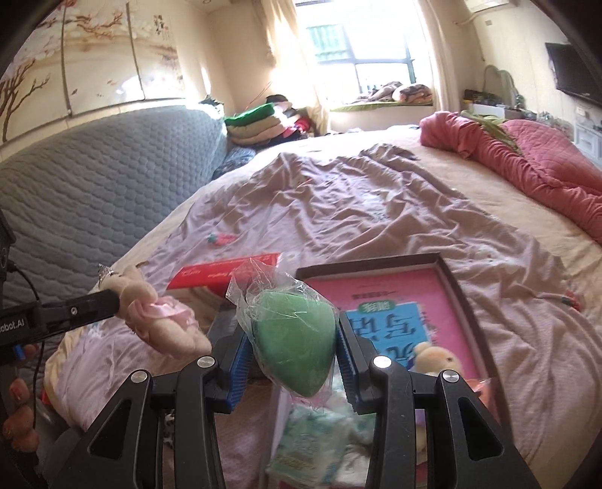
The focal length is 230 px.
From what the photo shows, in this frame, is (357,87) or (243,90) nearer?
(243,90)

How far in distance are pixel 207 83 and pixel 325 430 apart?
269.9 centimetres

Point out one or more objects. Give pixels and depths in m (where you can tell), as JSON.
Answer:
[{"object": "clear plastic bag", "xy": [295, 338]}, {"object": "dark box", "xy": [222, 323], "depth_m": 0.261}, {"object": "shallow dark tray", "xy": [455, 278], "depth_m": 0.255}]

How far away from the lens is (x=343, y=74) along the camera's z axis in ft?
8.537

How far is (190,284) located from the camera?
0.996 feet

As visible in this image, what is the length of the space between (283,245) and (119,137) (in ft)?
2.928

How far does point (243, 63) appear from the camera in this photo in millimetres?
2069

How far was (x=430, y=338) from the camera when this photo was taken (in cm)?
23.1

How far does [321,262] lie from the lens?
404 mm

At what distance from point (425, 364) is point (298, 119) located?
249.5 centimetres

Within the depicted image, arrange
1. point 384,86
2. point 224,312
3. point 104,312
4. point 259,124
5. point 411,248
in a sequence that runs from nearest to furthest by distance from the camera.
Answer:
point 104,312 → point 224,312 → point 411,248 → point 259,124 → point 384,86

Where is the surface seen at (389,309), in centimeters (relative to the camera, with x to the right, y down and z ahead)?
(12.3, 6.8, 28.5)

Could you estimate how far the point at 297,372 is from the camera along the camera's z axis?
0.090m

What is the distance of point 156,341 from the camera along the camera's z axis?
108mm

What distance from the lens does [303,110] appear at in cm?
223.8

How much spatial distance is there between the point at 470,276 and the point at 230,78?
10.435 feet

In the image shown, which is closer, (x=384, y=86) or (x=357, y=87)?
(x=384, y=86)

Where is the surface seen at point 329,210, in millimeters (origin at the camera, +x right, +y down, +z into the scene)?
(80, -116, 564)
